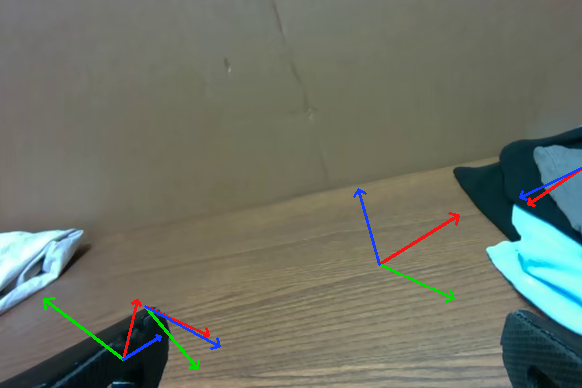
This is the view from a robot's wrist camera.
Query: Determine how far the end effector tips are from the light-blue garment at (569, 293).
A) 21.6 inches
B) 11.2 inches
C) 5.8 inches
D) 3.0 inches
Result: B)
